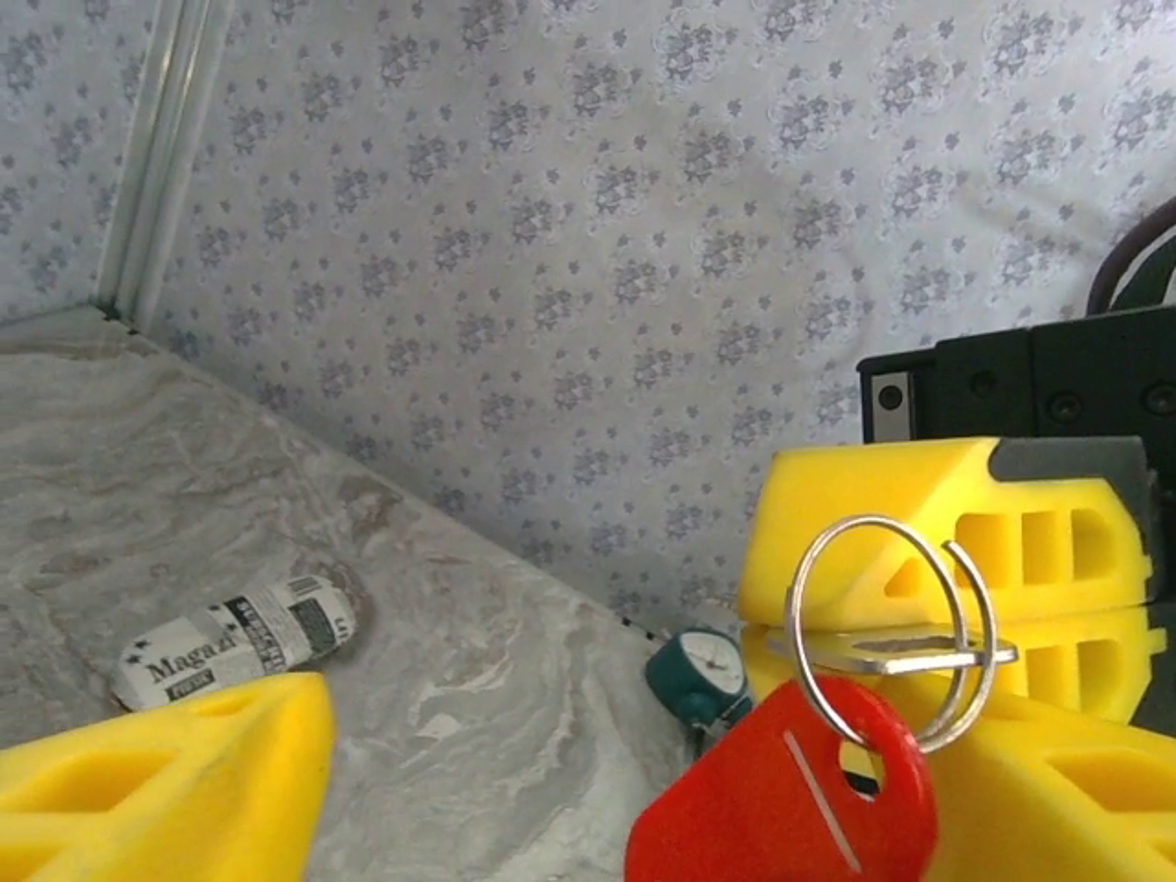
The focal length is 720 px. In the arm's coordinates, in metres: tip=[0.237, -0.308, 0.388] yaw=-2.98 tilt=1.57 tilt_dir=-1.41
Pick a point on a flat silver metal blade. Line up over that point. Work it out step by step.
Flat silver metal blade: at (882, 647)
Where the gripper would land: below the picture
Error right in the picture ≈ 0.023 m
Error up in the picture ≈ -0.003 m
Picture right, in the arm's axes = (cos(yaw), sin(yaw)) = (cos(-2.98), sin(-2.98)) = (-0.987, -0.161)
Picture up, in the arm's axes = (-sin(yaw), cos(yaw)) = (0.161, -0.987)
Move = error right × picture right + error up × picture up = 0.023 × (-0.987, -0.161) + (-0.003) × (0.161, -0.987) = (-0.023, -0.001) m
Goal = tip + move = (0.237, -0.308) + (-0.023, -0.001) = (0.214, -0.309) m
Distance to move = √((-0.023)² + (-0.001)²) = 0.023 m
Already lined up (within 0.02 m)? 0.023 ≥ 0.02, so no
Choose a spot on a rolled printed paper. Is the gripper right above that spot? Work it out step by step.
Rolled printed paper: at (228, 638)
Where the gripper would land: below the picture
Error right in the picture ≈ -0.109 m
Error up in the picture ≈ 0.289 m
Picture right, in the arm's axes = (cos(yaw), sin(yaw)) = (cos(-2.98), sin(-2.98)) = (-0.987, -0.161)
Picture up, in the arm's axes = (-sin(yaw), cos(yaw)) = (0.161, -0.987)
Move = error right × picture right + error up × picture up = -0.109 × (-0.987, -0.161) + 0.289 × (0.161, -0.987) = (0.154, -0.268) m
Goal = tip + move = (0.237, -0.308) + (0.154, -0.268) = (0.391, -0.576) m
Distance to move = √(0.154² + (-0.268)²) = 0.309 m
Lined up (within 0.02 m)? 0.309 ≥ 0.02, so no
